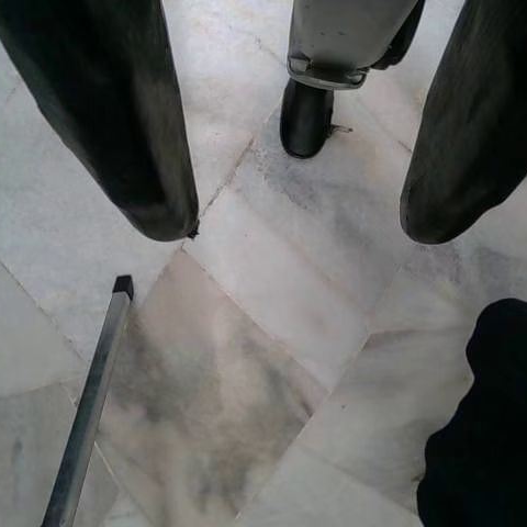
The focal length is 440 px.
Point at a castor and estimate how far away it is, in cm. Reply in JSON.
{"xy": [303, 116], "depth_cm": 57.3}
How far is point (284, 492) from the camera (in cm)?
66.4
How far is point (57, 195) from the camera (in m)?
0.632
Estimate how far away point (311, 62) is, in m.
0.360
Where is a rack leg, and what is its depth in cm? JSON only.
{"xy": [85, 428], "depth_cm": 43.9}
